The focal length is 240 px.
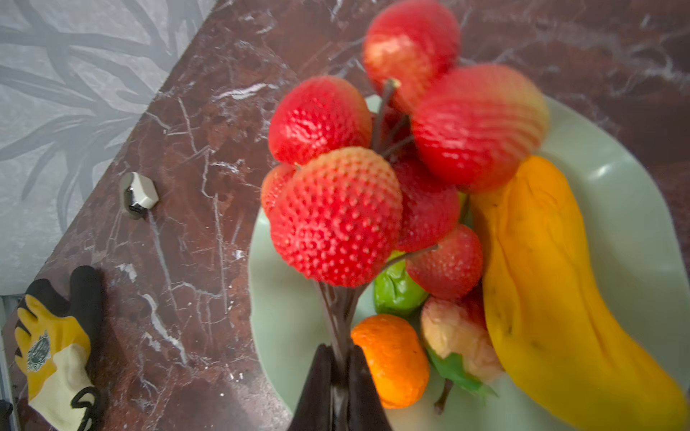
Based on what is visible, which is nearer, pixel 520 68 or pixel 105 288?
pixel 520 68

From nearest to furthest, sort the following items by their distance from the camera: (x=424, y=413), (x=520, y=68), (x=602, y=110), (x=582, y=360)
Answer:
(x=582, y=360), (x=424, y=413), (x=602, y=110), (x=520, y=68)

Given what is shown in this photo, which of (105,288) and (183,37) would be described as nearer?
(105,288)

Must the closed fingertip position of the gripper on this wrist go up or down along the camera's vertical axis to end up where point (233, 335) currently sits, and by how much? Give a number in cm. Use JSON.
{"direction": "down", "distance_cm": 6.0}

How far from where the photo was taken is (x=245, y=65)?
0.373 metres

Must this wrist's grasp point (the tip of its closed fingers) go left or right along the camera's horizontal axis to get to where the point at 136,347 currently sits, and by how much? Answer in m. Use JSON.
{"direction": "left", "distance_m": 0.234}

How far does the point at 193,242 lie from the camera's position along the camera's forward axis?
30.2 centimetres

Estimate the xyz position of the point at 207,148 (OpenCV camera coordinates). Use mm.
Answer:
(-184, -91, 348)

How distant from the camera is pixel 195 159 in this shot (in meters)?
0.351

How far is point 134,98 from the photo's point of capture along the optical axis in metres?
0.500

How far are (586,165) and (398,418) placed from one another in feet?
0.540

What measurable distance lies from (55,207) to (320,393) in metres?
0.682

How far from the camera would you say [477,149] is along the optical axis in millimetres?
70

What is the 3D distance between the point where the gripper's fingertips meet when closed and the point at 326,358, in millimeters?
13

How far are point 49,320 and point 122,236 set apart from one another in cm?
12.1

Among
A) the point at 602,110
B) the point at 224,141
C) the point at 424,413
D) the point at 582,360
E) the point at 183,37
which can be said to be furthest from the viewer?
the point at 183,37

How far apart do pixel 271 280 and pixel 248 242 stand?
0.349ft

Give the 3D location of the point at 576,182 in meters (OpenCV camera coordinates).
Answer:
(0.130, -0.017, 0.131)

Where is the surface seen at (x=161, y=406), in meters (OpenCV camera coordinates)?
(-0.179, 0.183, 0.250)

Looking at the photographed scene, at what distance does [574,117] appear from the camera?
0.421 feet

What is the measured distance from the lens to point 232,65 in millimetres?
387

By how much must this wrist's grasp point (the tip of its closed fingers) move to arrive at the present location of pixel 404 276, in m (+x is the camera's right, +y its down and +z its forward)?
(0.045, -0.015, 0.062)

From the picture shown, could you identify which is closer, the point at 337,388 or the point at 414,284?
the point at 337,388

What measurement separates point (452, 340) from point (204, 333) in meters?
0.242

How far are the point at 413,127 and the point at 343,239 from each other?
0.045 metres

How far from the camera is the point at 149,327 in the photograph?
28.8 cm

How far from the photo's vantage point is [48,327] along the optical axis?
0.309 m
